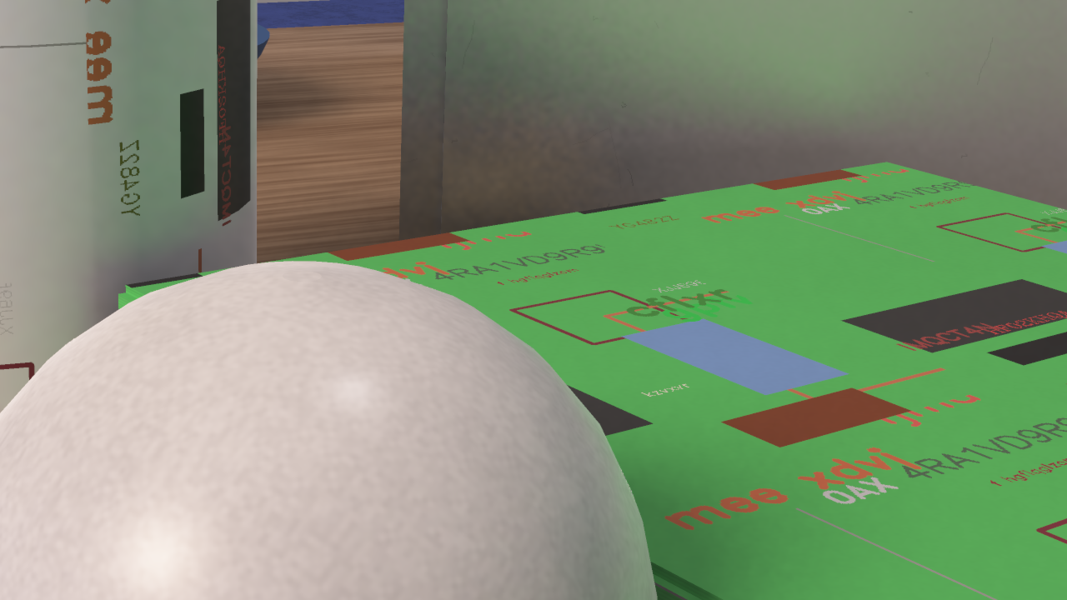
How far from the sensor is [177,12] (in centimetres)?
24.3

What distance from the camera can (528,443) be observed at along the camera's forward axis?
0.14 metres

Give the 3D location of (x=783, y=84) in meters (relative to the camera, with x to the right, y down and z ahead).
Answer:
(0.042, -0.037, 0.334)

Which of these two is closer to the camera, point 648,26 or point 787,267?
point 787,267

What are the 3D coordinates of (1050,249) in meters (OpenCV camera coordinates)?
(0.072, -0.007, 0.273)

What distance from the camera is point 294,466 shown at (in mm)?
132

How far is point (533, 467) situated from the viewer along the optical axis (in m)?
0.14

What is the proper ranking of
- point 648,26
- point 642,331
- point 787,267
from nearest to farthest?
point 642,331, point 787,267, point 648,26

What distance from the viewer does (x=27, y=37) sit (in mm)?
230

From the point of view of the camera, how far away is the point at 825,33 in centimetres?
33.2

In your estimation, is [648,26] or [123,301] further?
[648,26]

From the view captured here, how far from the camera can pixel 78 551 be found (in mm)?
133

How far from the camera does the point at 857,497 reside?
18.4 centimetres

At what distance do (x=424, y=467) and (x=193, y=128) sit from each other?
0.12m

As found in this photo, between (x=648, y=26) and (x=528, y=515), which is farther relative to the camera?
(x=648, y=26)

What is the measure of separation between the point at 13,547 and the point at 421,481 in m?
0.03

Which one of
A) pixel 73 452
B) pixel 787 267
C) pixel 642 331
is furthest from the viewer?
pixel 787 267

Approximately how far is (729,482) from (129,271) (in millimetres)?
94

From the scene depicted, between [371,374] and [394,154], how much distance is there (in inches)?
12.11

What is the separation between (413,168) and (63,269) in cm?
10.7

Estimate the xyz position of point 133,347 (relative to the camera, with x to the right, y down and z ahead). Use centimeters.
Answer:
(-2.9, 0.3, 14.2)

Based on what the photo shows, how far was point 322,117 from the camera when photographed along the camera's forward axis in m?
0.48

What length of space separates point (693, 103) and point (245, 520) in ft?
0.70
